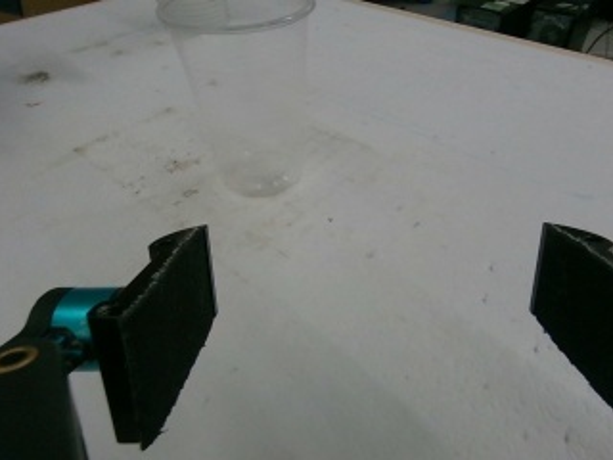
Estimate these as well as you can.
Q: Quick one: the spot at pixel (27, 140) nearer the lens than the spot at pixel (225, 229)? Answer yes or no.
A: no
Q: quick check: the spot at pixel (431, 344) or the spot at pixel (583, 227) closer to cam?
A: the spot at pixel (431, 344)
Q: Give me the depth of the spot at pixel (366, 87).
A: ~0.328 m
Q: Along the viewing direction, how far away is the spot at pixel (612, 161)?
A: ~0.243 m
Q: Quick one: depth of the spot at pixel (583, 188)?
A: ~0.227 m
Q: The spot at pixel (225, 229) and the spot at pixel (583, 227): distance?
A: ~0.184 m
